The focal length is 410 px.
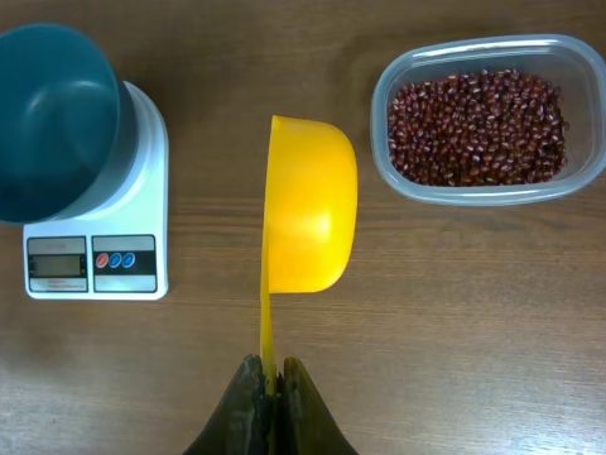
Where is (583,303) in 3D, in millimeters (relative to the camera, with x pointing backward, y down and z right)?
(-350, 63, 231)

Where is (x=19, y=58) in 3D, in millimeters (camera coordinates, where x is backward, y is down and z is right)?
(-347, -151, -253)

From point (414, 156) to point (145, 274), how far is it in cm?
26.5

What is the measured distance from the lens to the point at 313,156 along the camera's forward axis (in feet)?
0.423

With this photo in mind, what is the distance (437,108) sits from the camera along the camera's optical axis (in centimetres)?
33.9

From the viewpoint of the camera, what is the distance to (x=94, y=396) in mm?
395

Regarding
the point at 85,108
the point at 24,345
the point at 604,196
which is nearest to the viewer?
the point at 604,196

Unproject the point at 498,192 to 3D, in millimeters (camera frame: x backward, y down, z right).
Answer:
(-296, -24, 137)

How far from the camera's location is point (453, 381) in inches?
14.03

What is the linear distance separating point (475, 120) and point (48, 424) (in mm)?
490

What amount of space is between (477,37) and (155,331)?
1.351 feet

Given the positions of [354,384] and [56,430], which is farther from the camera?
[56,430]

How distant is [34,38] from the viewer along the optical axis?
1.104 ft

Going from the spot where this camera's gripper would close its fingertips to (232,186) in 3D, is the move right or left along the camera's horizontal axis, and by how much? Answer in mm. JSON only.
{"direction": "left", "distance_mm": 63}

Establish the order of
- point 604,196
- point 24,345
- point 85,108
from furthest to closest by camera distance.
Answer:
point 24,345, point 85,108, point 604,196

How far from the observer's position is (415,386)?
360mm

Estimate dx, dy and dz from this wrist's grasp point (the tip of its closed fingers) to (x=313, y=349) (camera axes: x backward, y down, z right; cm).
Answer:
(-27.9, 7.6, 1.5)

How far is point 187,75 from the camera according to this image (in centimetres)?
41.8

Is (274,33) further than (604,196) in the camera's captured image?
Yes

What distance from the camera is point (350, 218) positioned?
5.22 inches

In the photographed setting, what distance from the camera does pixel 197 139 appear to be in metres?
0.409

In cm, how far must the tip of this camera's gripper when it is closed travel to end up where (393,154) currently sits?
27.3

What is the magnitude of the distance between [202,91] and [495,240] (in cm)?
31.2

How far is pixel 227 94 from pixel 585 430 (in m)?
0.430

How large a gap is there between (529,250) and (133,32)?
449mm

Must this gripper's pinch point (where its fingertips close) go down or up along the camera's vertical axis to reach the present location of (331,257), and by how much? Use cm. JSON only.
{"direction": "up", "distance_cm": 2.5}

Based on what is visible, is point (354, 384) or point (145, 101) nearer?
point (354, 384)
